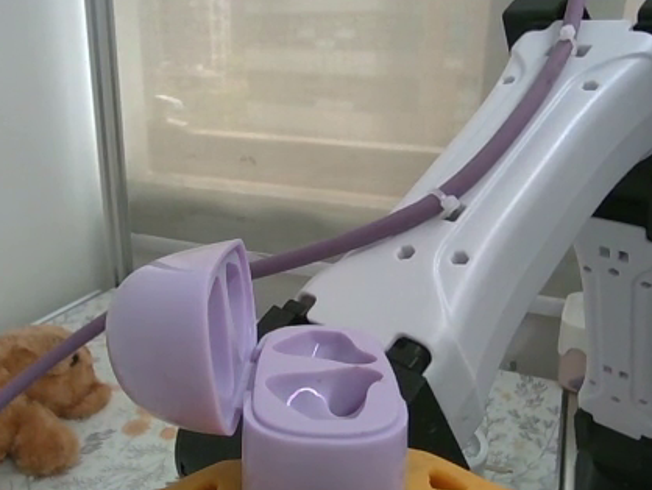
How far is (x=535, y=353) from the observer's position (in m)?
0.884

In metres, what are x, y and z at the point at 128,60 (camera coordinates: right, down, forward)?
(-0.316, -0.296, 0.981)

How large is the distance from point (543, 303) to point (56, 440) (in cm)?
63.8

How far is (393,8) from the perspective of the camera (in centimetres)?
83.2

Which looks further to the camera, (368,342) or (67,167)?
(67,167)

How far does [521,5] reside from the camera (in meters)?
0.293

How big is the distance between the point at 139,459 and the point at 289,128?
531 millimetres

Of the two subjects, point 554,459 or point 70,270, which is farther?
point 70,270

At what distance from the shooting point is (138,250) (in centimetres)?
108.4

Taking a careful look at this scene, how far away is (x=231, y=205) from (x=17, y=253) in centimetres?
33.3

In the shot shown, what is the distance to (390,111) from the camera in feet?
2.873

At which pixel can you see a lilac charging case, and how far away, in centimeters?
[323, 459], 6.5 centimeters

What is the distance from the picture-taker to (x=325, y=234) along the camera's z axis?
0.966 metres

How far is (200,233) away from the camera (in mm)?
1054

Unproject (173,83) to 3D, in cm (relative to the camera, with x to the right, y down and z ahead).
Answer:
(-24.1, -25.5, 97.3)

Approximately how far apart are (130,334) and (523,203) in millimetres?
170

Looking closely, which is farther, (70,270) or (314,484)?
(70,270)

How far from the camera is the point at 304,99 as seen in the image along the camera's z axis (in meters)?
0.912
